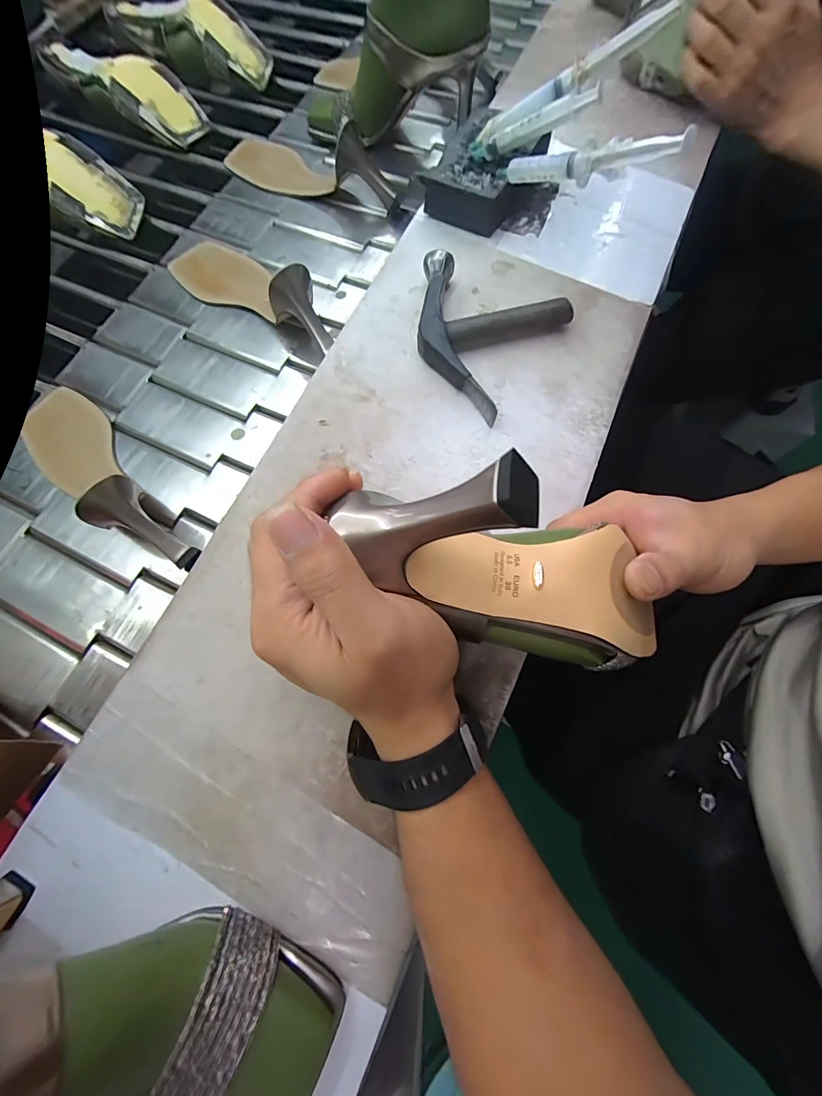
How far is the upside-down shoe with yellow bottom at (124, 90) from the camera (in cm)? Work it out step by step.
Endpoints: (43, 45), (207, 134)
Real size ≈ 25.5 cm
Size in pixels = √((207 - 43)² + (134 - 45)²) = 187 px
Focal length ≈ 400 px
Distance = focal length × real size / size in pixels = 400 × 25.5 / 187 = 54.5 cm
